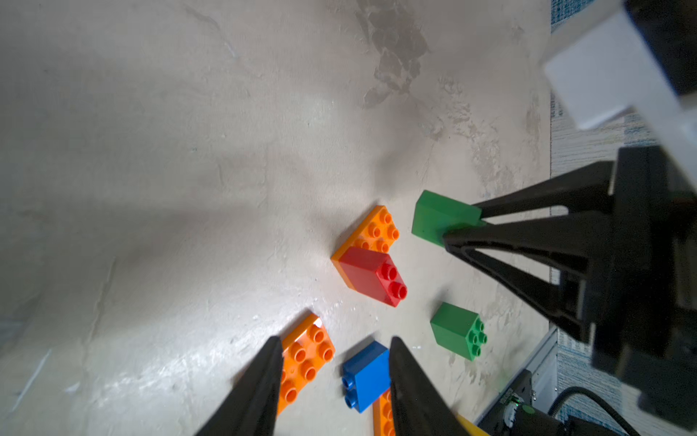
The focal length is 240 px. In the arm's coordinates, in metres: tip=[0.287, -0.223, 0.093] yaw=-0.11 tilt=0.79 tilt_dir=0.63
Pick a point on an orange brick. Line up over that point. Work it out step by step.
Orange brick: at (376, 233)
Where the gripper would land: (267, 300)
Gap right in the image: about 0.085 m
Gap up in the image: about 0.036 m
Image right, in the arm's axes = (cos(yaw), sin(yaw)) = (cos(-0.11), sin(-0.11)) = (0.994, -0.110)
Image up, in the arm's axes = (-sin(yaw), cos(yaw)) = (0.110, 0.994)
Move = gap right * image right + gap up * image up = 0.085 * (0.994, -0.110) + 0.036 * (0.110, 0.994) = (0.088, 0.026) m
Goal = tip + move = (0.287, -0.223) + (0.088, 0.026) = (0.375, -0.197) m
Distance to move = sqrt(0.088^2 + 0.026^2) = 0.092 m
Lined up already (within 0.02 m)? 0.092 >= 0.02, so no
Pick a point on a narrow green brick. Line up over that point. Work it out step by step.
Narrow green brick: at (456, 324)
Where the gripper would land: (267, 300)
Gap right in the image: about 0.186 m
Gap up in the image: about -0.052 m
Image right, in the arm's axes = (cos(yaw), sin(yaw)) = (cos(-0.11), sin(-0.11)) = (0.994, -0.110)
Image up, in the arm's axes = (-sin(yaw), cos(yaw)) = (0.110, 0.994)
Move = gap right * image right + gap up * image up = 0.186 * (0.994, -0.110) + (-0.052) * (0.110, 0.994) = (0.179, -0.072) m
Goal = tip + move = (0.287, -0.223) + (0.179, -0.072) = (0.466, -0.295) m
Distance to move = sqrt(0.179^2 + (-0.072)^2) = 0.193 m
Lined up already (within 0.02 m)? 0.193 >= 0.02, so no
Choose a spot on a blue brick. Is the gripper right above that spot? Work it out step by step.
Blue brick: at (366, 368)
Where the gripper would land: (267, 300)
Gap right in the image: about 0.073 m
Gap up in the image: about -0.058 m
Image right, in the arm's axes = (cos(yaw), sin(yaw)) = (cos(-0.11), sin(-0.11)) = (0.994, -0.110)
Image up, in the arm's axes = (-sin(yaw), cos(yaw)) = (0.110, 0.994)
Move = gap right * image right + gap up * image up = 0.073 * (0.994, -0.110) + (-0.058) * (0.110, 0.994) = (0.066, -0.066) m
Goal = tip + move = (0.287, -0.223) + (0.066, -0.066) = (0.353, -0.289) m
Distance to move = sqrt(0.066^2 + (-0.066)^2) = 0.093 m
Lined up (within 0.02 m)? 0.093 >= 0.02, so no
